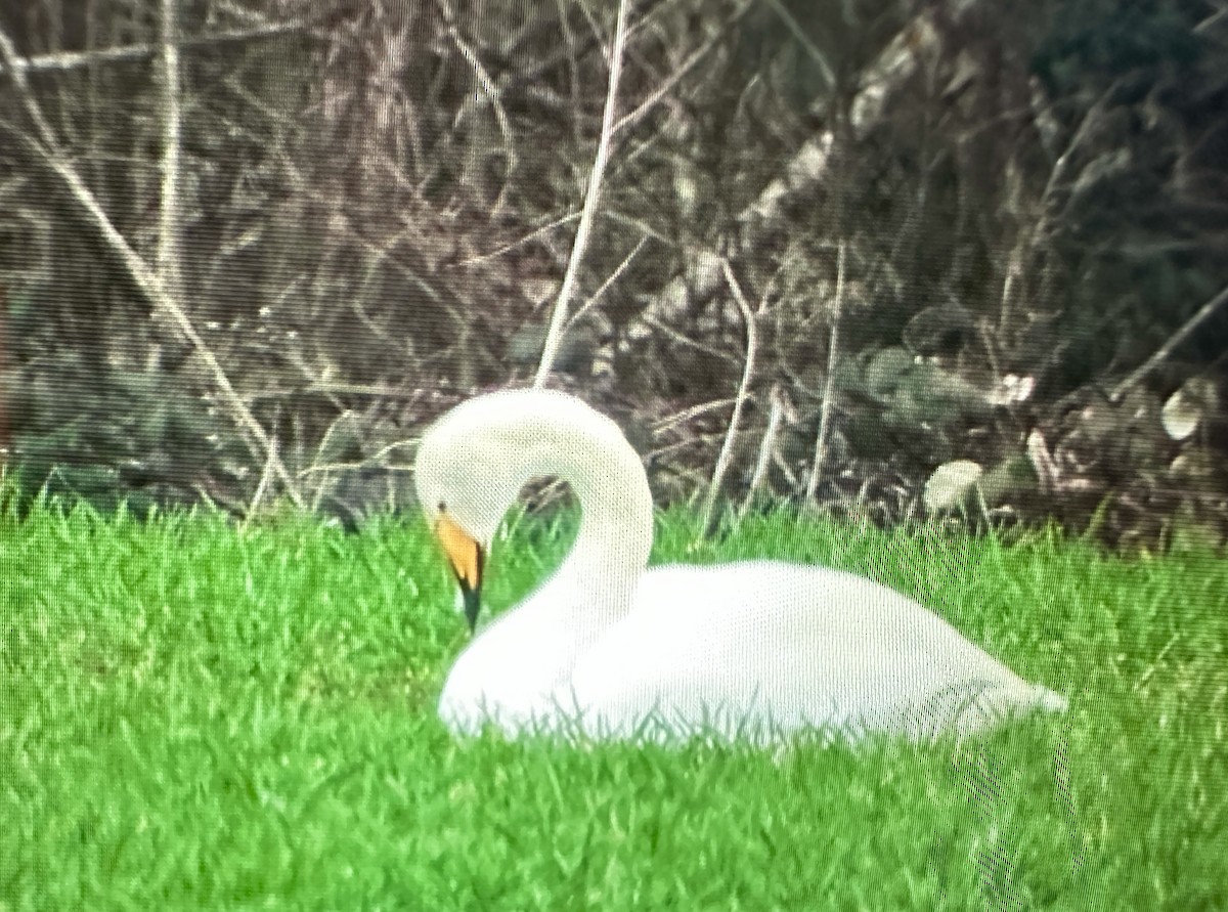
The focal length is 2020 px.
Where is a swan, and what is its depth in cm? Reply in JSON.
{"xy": [674, 611], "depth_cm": 249.4}
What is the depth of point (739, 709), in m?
2.41
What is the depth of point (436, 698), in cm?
237.4
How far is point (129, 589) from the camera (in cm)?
238.1
